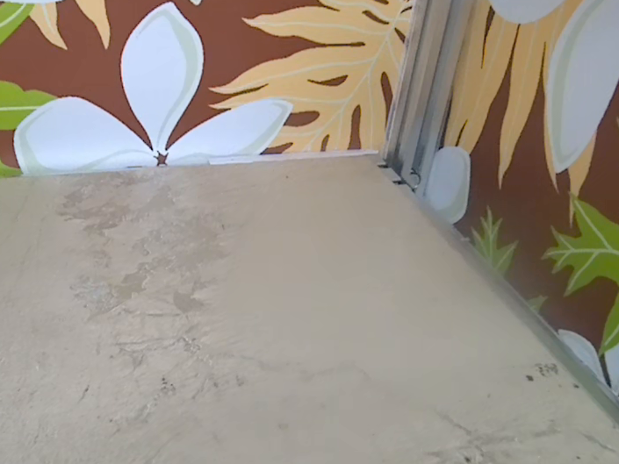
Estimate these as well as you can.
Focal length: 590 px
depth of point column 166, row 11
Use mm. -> 451 millimetres.
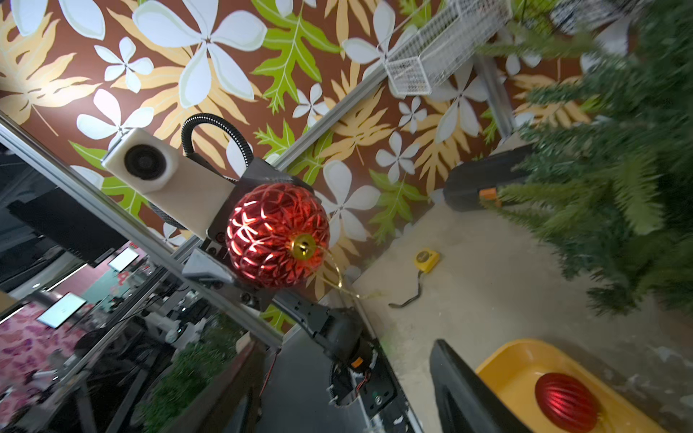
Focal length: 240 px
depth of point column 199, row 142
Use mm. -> 596 millimetres.
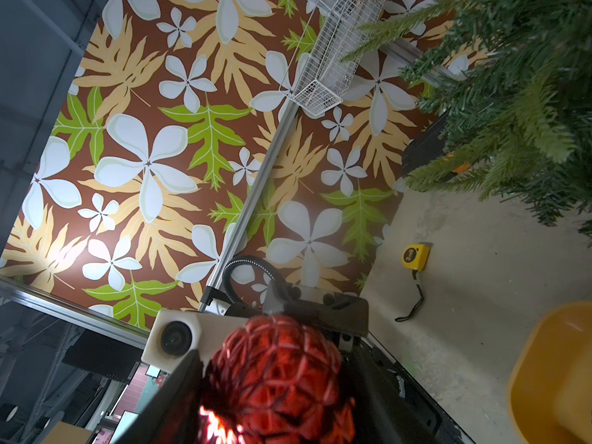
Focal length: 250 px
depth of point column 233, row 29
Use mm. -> 664 millimetres.
